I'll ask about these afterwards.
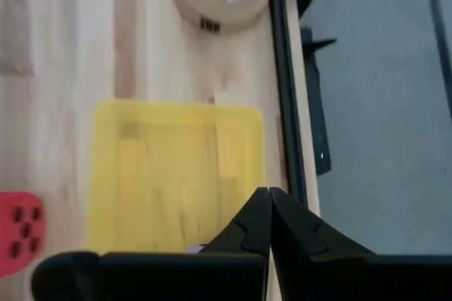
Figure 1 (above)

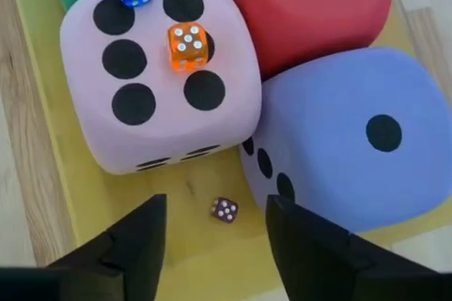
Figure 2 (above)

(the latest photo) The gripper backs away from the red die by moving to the left.
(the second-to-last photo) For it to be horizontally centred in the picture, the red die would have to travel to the right.
